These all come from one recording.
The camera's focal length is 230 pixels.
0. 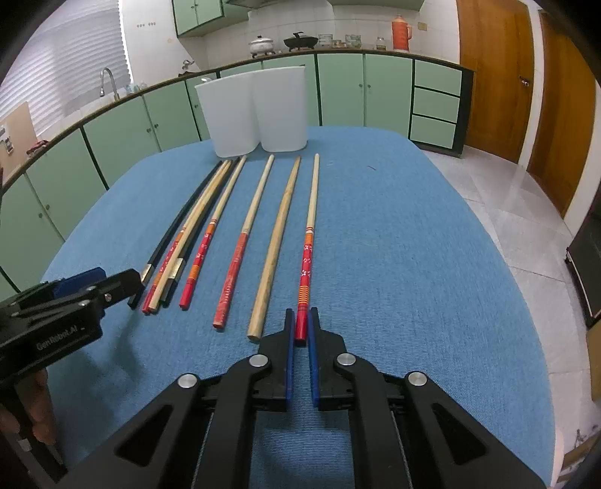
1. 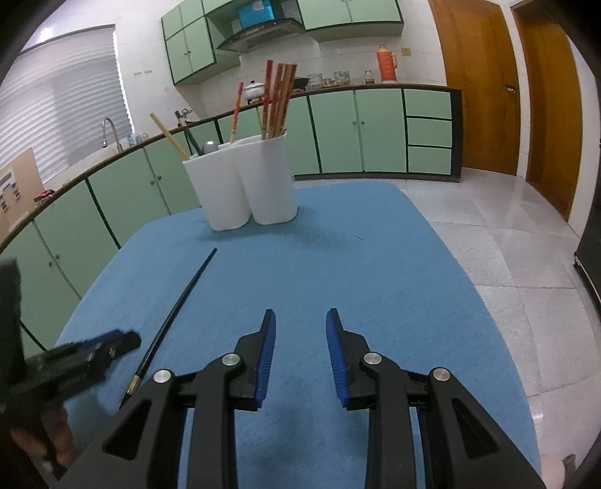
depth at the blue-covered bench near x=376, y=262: 23 cm
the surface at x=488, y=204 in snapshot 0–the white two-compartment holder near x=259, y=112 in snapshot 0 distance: 141 cm
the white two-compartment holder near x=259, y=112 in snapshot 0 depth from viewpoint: 27 cm
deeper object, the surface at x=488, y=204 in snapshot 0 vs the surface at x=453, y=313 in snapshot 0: the surface at x=488, y=204 in snapshot 0
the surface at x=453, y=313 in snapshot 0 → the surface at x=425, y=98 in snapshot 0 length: 185 cm
